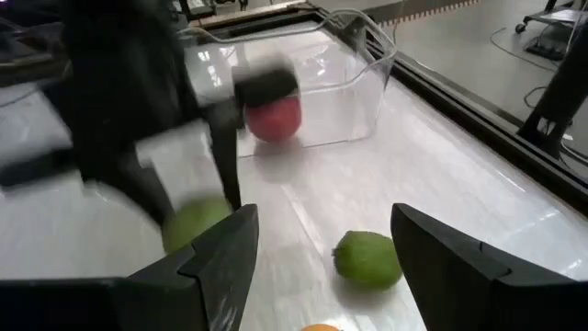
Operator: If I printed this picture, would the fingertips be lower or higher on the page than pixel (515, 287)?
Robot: Higher
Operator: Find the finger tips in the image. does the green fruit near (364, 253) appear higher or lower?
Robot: Lower
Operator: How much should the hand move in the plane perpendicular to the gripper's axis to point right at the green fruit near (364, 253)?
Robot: Right: 3.9 cm / down: 8.5 cm
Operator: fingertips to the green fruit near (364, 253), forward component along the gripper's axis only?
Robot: Roughly 9.6 cm
